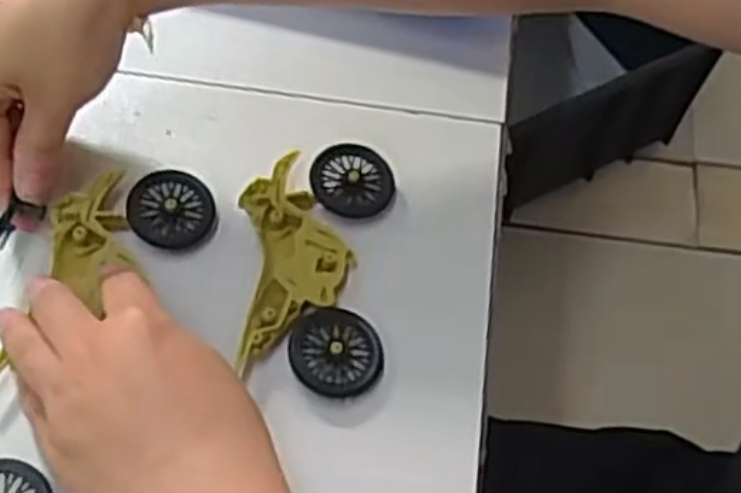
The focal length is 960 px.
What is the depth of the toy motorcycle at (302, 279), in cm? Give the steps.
Edge pixels: (295, 152), (243, 378)
True span ≈ 10.1 cm
Span in pixels = √((295 − 243)² + (378 − 152)²) = 232 px
Distance from the camera = focal length × true span ÷ span in pixels = 960 × 10.1 ÷ 232 = 41.8 cm
